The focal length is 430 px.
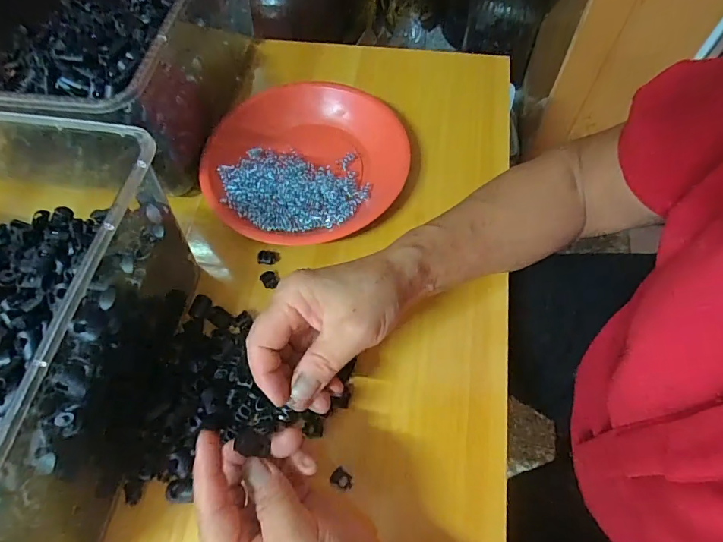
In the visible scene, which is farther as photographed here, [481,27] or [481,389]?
[481,27]

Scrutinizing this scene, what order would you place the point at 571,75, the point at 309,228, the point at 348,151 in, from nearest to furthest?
the point at 309,228, the point at 348,151, the point at 571,75

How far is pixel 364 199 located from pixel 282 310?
184mm

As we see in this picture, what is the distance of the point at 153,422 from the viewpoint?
0.313m

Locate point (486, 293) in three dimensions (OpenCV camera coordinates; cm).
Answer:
(10.1, 1.8, 34.8)

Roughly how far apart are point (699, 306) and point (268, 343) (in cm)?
24.6

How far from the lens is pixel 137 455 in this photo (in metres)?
0.311

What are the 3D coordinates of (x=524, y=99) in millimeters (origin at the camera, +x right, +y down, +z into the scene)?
(429, -451, 1129)

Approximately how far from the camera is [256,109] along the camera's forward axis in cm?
45.0

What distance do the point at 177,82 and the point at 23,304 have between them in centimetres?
22.0

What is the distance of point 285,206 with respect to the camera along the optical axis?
0.397m

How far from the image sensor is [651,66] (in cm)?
69.1

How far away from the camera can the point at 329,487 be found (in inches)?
11.87

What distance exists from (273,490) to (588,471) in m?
0.255

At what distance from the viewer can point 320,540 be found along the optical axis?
0.717ft

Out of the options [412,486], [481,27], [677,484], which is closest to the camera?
[677,484]

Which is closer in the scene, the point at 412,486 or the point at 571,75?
the point at 412,486

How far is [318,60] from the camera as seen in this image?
0.534 meters

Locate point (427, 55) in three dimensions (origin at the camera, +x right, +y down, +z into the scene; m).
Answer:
(0.078, -0.257, 0.509)

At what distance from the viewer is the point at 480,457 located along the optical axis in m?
0.312

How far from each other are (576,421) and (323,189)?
1.014 ft

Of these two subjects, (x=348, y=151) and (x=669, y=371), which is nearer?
(x=669, y=371)
